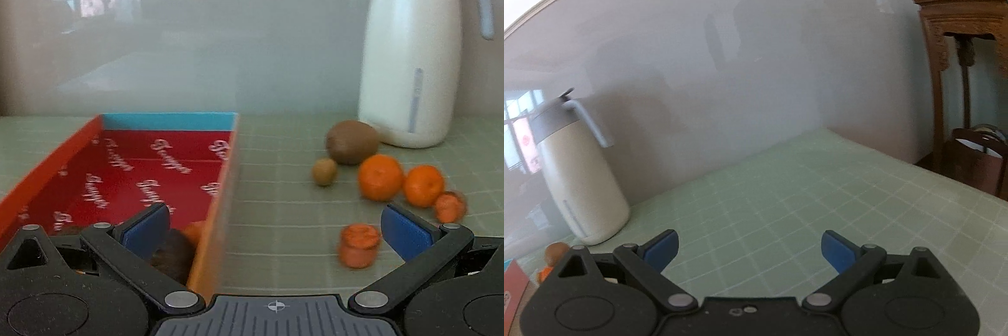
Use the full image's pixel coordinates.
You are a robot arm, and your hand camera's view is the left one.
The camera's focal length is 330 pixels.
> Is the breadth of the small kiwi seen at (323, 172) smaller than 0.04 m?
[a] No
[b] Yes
b
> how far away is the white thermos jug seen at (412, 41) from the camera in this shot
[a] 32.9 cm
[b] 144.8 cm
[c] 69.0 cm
a
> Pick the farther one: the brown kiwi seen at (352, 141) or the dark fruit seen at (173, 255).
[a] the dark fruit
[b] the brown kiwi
b
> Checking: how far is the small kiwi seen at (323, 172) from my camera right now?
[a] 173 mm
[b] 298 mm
b
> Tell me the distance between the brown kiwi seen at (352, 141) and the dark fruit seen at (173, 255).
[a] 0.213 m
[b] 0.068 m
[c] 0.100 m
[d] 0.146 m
a
